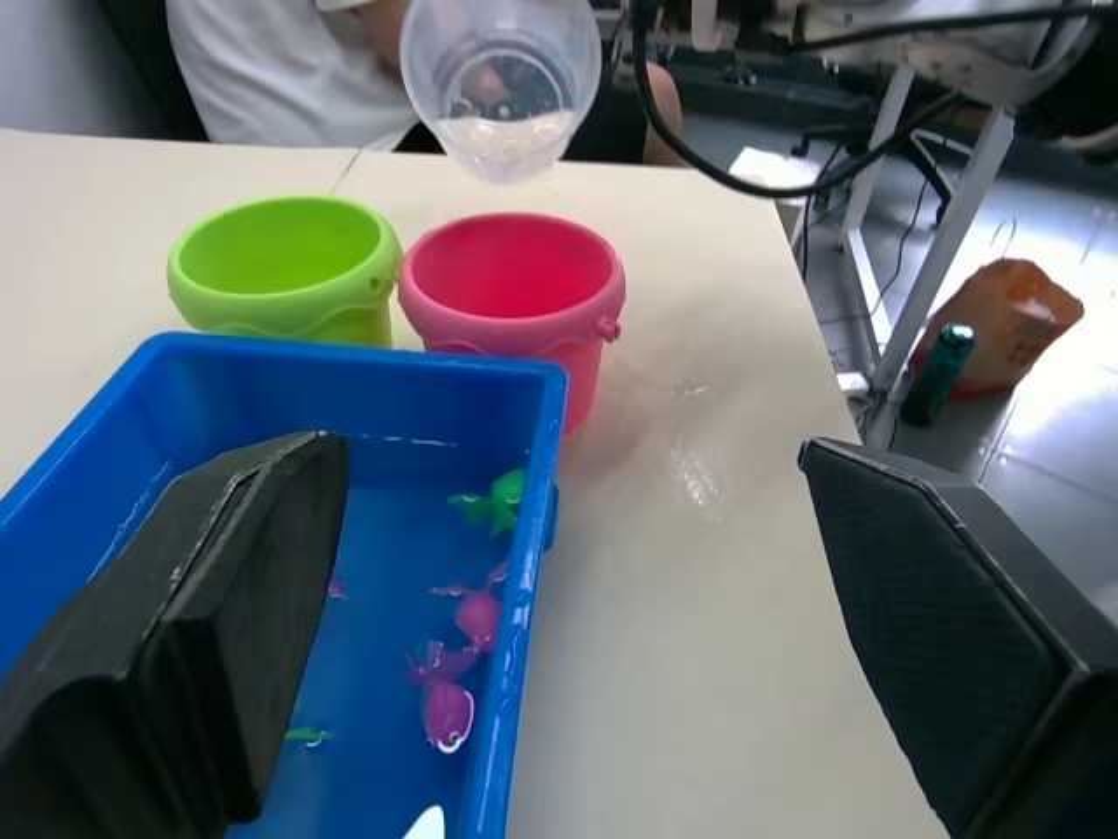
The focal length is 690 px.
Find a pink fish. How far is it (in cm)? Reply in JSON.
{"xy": [448, 703], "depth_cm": 25.7}
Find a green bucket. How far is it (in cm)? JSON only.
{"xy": [241, 257], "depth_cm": 39.9}
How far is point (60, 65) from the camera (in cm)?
82.3
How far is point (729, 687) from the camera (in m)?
0.29
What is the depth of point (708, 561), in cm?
33.8
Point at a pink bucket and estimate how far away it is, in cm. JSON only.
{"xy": [491, 301], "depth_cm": 41.4}
